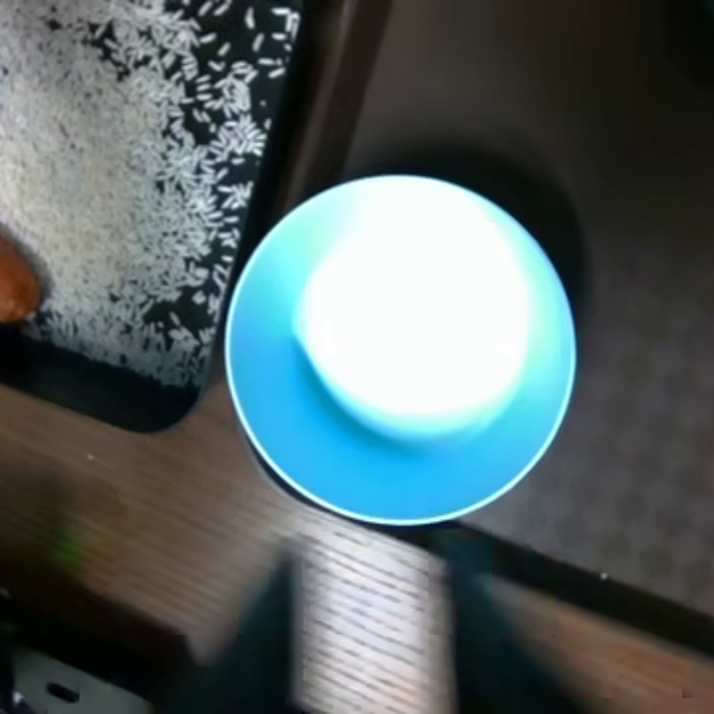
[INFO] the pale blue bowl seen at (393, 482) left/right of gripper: right
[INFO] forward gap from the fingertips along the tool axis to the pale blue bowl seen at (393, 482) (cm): 13.2
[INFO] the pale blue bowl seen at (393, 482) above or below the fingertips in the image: above
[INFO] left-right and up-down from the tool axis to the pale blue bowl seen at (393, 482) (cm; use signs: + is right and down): 1.3, 7.6
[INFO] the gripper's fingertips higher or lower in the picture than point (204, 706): higher
